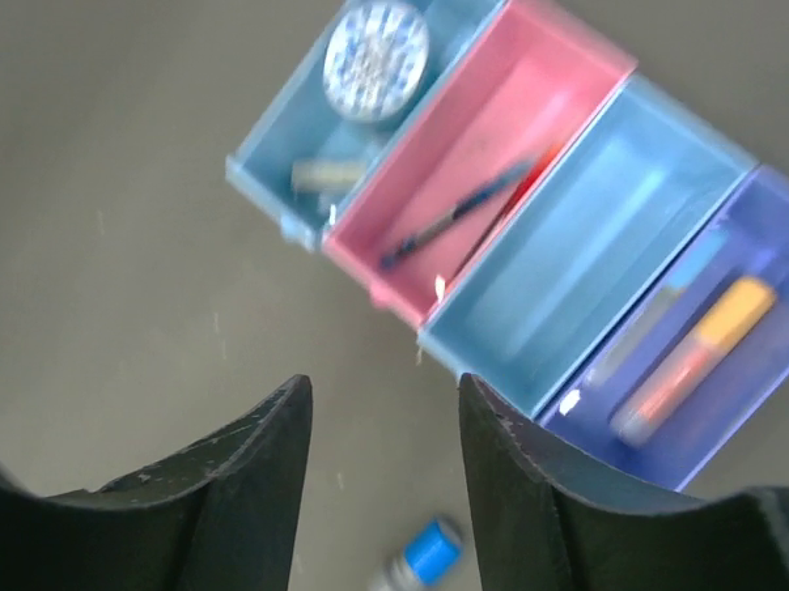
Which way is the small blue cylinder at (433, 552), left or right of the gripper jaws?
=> right
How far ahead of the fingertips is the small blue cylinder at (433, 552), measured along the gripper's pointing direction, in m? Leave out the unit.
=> 0.014
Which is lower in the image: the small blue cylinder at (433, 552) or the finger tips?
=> the small blue cylinder at (433, 552)
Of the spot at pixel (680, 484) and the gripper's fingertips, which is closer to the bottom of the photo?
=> the spot at pixel (680, 484)
